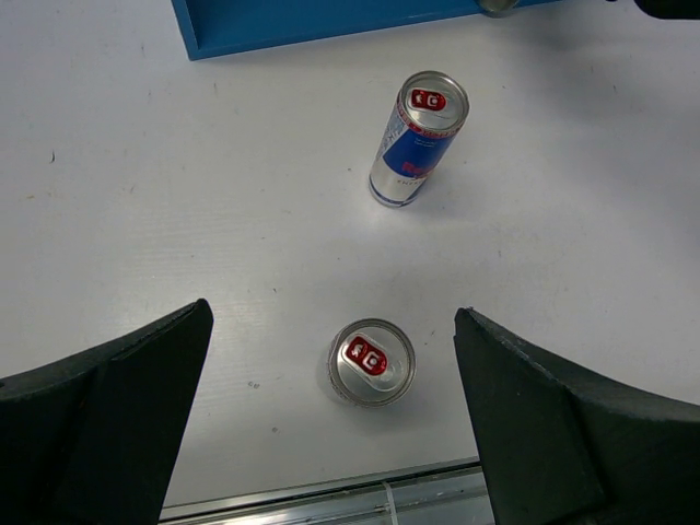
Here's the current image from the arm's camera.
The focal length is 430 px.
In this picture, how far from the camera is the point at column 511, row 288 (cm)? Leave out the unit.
41.5
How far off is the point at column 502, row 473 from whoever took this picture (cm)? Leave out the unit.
10.4
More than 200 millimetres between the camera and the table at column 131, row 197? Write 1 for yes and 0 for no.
1
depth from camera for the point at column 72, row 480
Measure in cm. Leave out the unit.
7.7
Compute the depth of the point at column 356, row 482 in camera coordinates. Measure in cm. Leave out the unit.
35.1
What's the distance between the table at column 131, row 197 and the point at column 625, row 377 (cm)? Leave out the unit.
49.5
